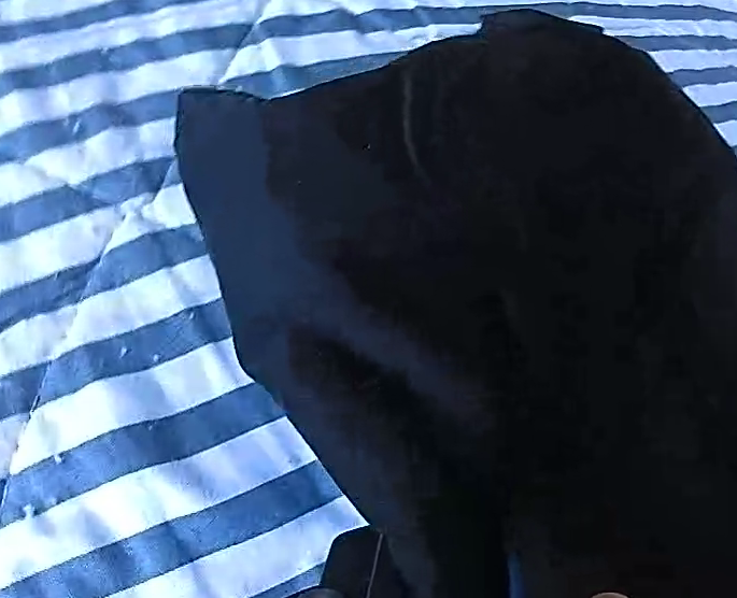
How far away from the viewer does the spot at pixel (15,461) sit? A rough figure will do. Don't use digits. One hundred twenty-three millimetres.
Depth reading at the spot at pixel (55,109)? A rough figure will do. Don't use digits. One hundred fifty-nine millimetres.
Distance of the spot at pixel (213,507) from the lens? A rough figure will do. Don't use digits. One hundred thirty-three millimetres.
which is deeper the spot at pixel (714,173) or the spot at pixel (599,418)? The spot at pixel (714,173).
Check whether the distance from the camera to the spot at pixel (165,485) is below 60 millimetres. No.
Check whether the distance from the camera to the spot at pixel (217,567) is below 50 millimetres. No.
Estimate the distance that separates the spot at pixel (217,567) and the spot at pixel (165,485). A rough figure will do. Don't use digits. Twenty millimetres.
